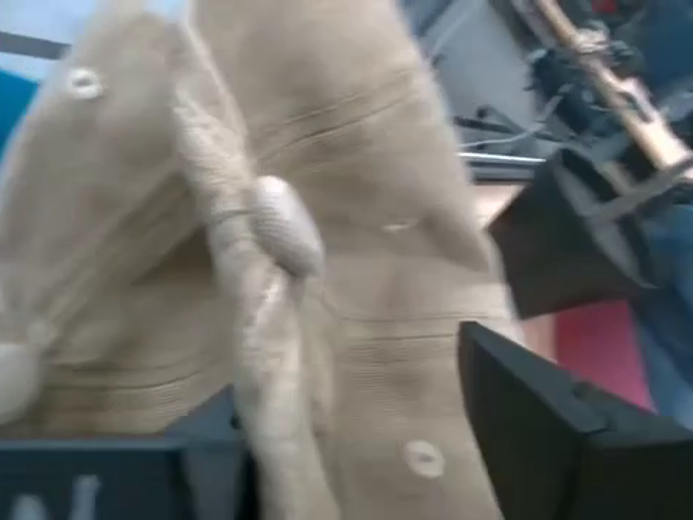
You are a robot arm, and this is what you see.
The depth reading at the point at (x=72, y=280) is 11.3 cm.
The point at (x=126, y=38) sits 11.8 cm from the camera.
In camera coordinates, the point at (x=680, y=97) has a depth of 212.0 cm.
